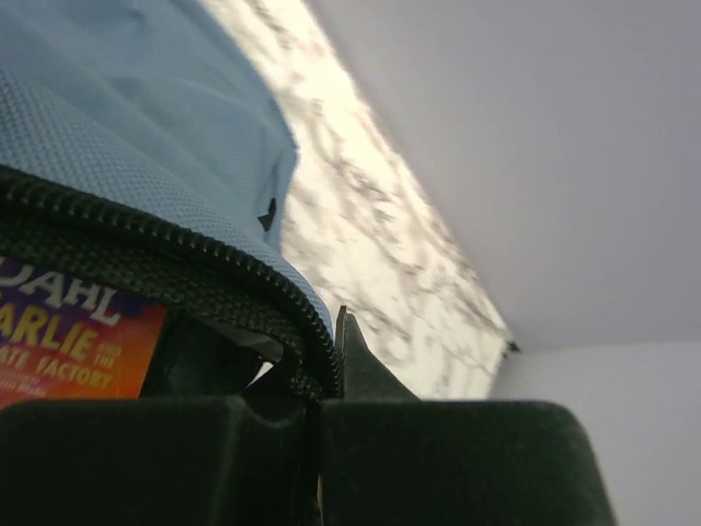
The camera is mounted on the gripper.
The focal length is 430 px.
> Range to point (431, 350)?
Depth: 55.4 centimeters.
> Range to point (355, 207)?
Depth: 51.1 centimeters.
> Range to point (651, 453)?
Depth: 47.6 centimeters.
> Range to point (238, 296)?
Depth: 7.2 centimeters.
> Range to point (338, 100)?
Depth: 53.0 centimeters.
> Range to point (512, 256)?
Depth: 61.1 centimeters.
